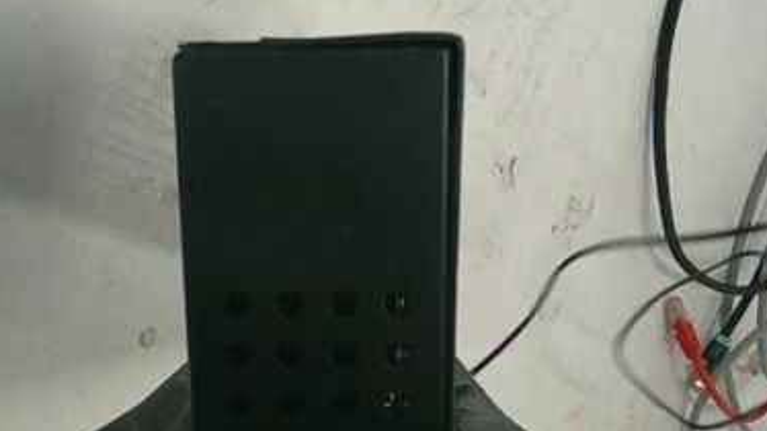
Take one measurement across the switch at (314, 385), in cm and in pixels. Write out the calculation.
Real size ≈ 2.9 cm
Opposite edges: (194, 389), (454, 382)
Apparent size = √((454 − 194)² + (389 − 382)²) = 260 px
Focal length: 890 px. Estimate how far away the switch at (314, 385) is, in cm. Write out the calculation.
Distance = focal length × real size / apparent size = 890 × 2.9 / 260 = 9.9 cm
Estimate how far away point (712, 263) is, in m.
0.602
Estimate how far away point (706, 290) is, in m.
0.606
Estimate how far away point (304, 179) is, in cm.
9.5
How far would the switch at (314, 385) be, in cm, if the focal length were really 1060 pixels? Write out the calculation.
Distance = focal length × real size / apparent size = 1060 × 2.9 / 260 = 11.8 cm
